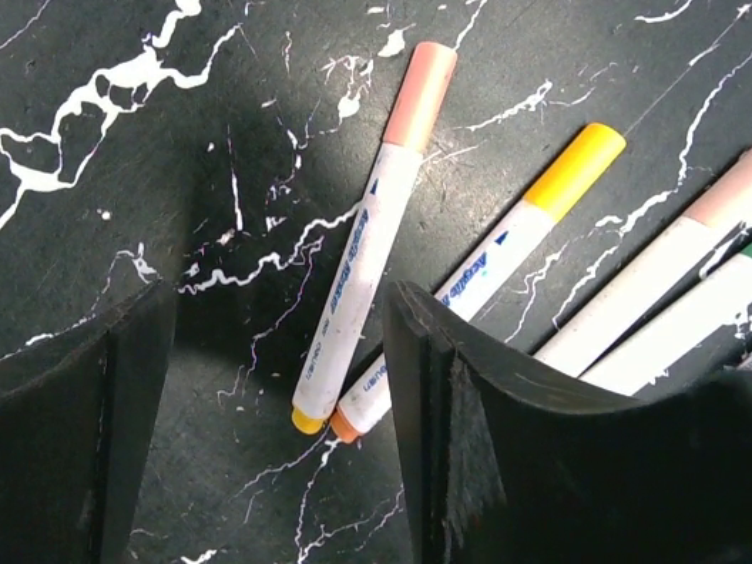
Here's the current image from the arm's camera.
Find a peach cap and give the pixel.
(x=422, y=91)

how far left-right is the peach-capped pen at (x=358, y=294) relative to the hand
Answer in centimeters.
2.3 cm right

